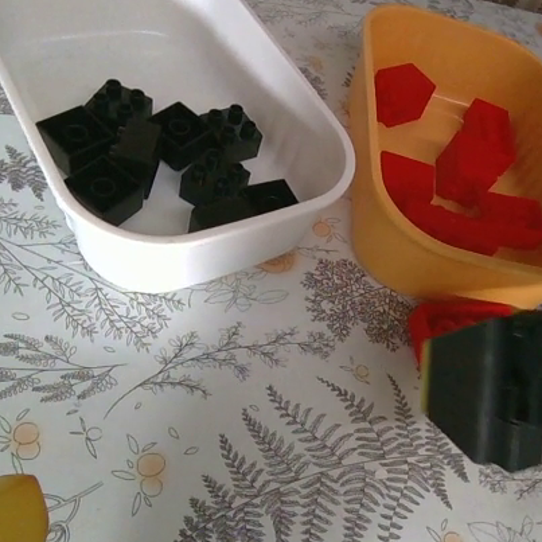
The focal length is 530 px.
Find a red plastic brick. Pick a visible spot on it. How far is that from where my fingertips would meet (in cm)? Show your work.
Where the fingertips would meet: at (305, 496), depth ≈ 9.4 cm
Red plastic brick: at (402, 88), depth ≈ 39.9 cm
Forward = object depth − fingertip depth = 39.9 − 9.4 = 30.5 cm
Right of the fingertips ≈ 8.1 cm
Down from the fingertips ≈ -20.0 cm
Total distance = √(forward² + right² + down²) = √(30.5² + 8.1² + (-20.0)²) = 37.4 cm
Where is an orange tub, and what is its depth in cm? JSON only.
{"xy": [471, 62], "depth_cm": 43.4}
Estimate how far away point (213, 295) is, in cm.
30.1
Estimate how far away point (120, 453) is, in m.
0.243
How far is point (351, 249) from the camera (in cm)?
34.7
